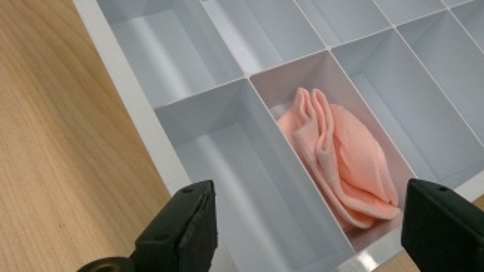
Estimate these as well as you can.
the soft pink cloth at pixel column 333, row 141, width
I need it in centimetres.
That'd be about 4.0 centimetres.
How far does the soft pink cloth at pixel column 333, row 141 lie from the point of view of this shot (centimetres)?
19.2 centimetres or so.
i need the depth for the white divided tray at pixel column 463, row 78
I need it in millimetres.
It's 257 millimetres away.
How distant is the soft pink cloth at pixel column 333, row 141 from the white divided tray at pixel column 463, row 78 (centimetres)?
roughly 14.5 centimetres
